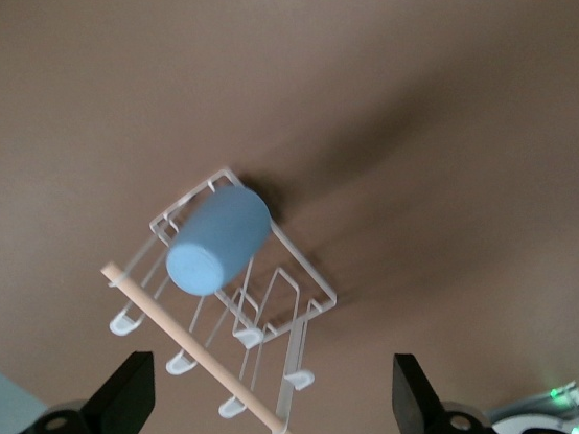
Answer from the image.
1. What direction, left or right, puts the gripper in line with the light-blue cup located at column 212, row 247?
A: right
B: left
B: left
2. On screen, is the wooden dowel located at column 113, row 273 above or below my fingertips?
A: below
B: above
B: above
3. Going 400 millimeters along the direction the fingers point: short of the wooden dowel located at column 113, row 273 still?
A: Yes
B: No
B: No
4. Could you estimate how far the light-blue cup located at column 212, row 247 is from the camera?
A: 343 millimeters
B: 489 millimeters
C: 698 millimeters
A: 343 millimeters
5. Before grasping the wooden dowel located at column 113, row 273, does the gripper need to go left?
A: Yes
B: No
A: Yes
